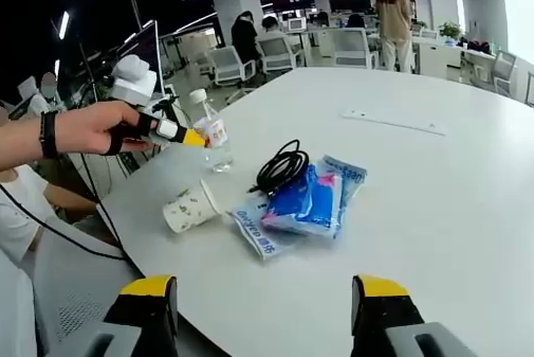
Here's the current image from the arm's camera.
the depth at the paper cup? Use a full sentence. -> The paper cup is at a depth of 0.327 meters.
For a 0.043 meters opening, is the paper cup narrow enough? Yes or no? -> no
